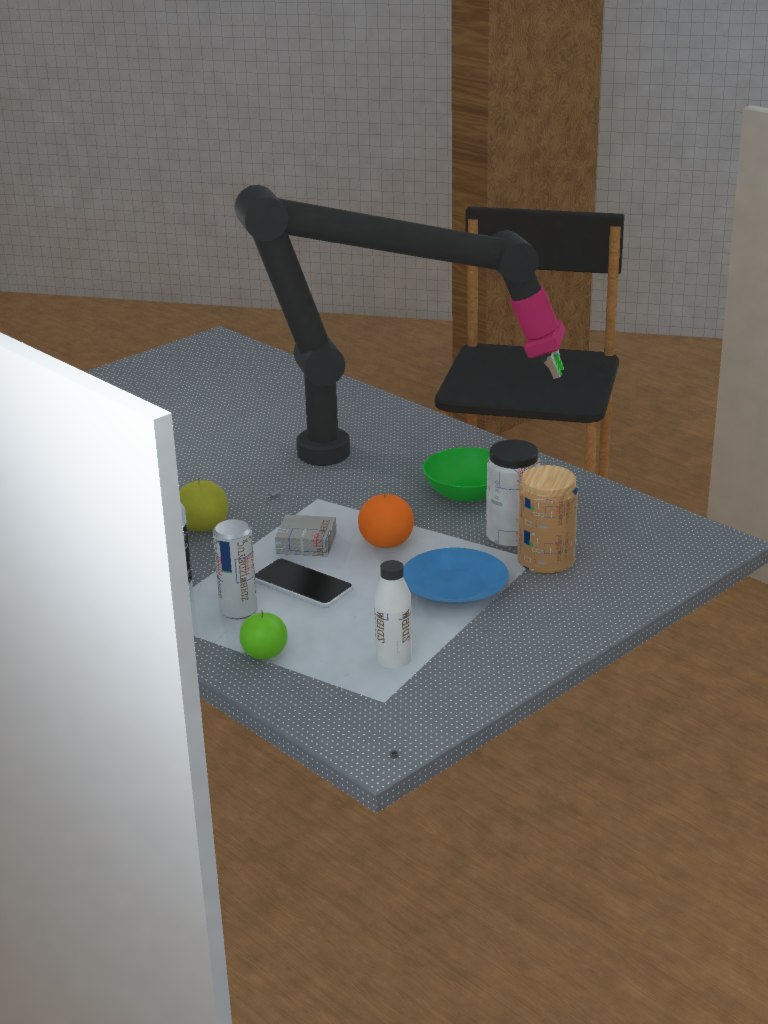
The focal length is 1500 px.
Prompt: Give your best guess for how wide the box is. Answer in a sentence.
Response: I'd put it at 0.09 m.

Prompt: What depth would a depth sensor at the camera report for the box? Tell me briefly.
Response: Maybe 2.24 m.

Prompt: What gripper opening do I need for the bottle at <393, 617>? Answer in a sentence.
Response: I'd put it at 0.05 m.

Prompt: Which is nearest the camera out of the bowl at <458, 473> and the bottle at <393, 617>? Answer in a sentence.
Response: Pretty sure it's the bottle.

